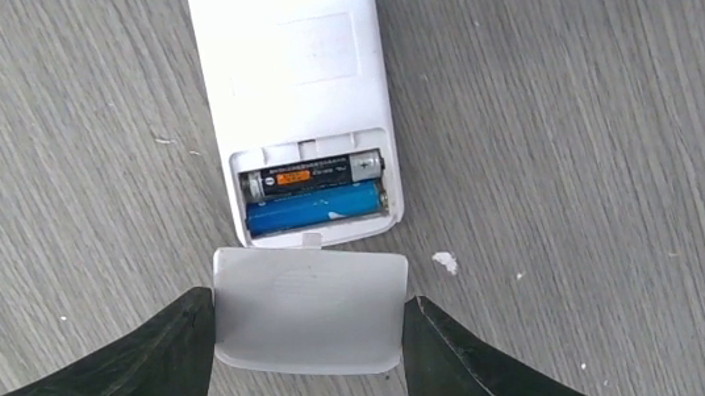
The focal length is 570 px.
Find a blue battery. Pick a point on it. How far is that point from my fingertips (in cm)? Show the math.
Where the fingertips would meet: at (307, 304), depth ≈ 14.9 cm
Blue battery: at (345, 201), depth ≈ 18.2 cm
Forward = object depth - fingertip depth = 18.2 - 14.9 = 3.3 cm
Right of the fingertips ≈ 1.1 cm
Down from the fingertips ≈ -2.9 cm
Distance = sqrt(forward^2 + right^2 + down^2) = sqrt(3.3^2 + 1.1^2 + (-2.9)^2) = 4.5 cm
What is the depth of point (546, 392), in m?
0.082
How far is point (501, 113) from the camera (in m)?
0.190
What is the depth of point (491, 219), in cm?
19.8
